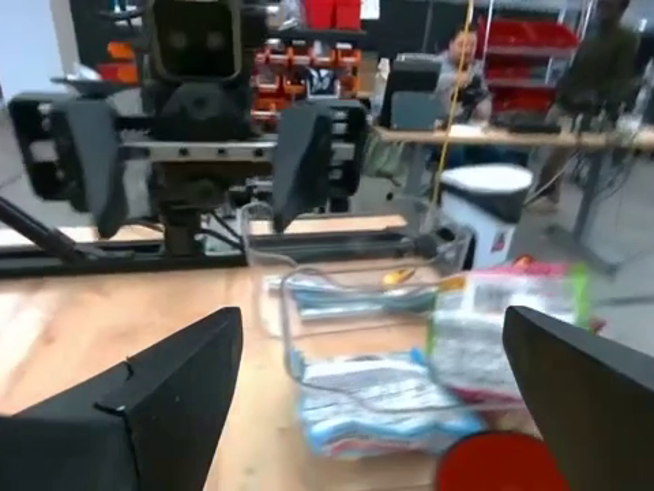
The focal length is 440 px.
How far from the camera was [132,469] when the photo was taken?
6.0 cm

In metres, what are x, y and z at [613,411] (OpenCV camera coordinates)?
(0.046, 0.027, 0.070)

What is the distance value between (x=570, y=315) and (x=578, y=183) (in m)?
3.789

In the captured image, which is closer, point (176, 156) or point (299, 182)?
point (299, 182)

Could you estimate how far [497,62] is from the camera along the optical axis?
3.664 metres

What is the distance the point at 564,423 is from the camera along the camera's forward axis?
8.2cm

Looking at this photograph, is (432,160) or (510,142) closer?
(510,142)

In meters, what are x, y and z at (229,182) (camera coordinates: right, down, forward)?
(-0.058, -0.038, 0.262)

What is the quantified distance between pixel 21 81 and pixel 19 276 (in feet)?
17.826

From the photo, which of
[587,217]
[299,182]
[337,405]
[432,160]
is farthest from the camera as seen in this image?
[587,217]

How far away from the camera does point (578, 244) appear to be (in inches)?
110.53

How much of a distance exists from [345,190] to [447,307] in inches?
7.08

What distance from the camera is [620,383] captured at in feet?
0.224

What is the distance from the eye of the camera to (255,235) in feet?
2.265

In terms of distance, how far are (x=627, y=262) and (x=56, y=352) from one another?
301.2 centimetres

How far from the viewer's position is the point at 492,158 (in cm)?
256.3

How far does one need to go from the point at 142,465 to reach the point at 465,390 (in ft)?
1.109

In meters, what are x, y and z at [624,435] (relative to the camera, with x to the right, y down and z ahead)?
(0.047, 0.030, 0.068)

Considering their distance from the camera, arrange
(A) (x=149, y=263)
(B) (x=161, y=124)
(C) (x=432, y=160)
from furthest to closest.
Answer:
(C) (x=432, y=160) > (A) (x=149, y=263) > (B) (x=161, y=124)

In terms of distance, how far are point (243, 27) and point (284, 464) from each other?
11.86 inches

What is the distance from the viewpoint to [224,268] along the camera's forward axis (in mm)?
635

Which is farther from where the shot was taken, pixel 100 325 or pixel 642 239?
pixel 642 239

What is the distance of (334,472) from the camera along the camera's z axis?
0.330 metres
